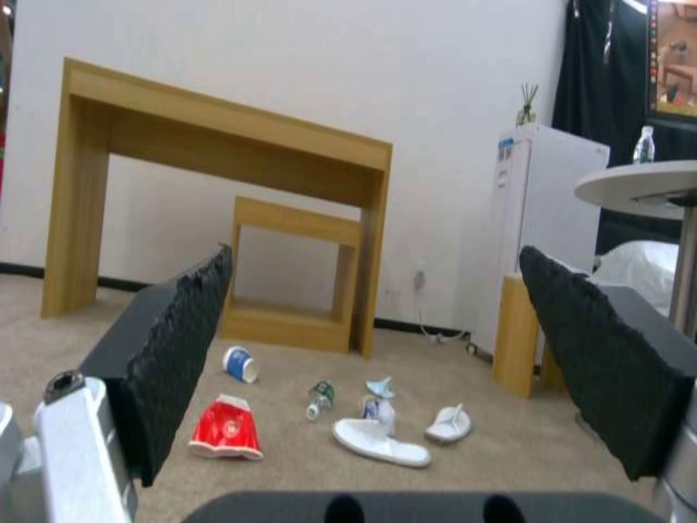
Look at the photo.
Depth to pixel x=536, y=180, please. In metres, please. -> 1.92 m.
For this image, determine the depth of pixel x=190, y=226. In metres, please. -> 2.14 m.
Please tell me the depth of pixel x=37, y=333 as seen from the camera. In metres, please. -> 1.26 m.
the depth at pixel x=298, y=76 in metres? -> 2.24 m.
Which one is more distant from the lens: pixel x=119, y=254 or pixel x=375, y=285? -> Pixel x=119, y=254.
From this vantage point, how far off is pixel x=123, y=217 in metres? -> 2.06 m.
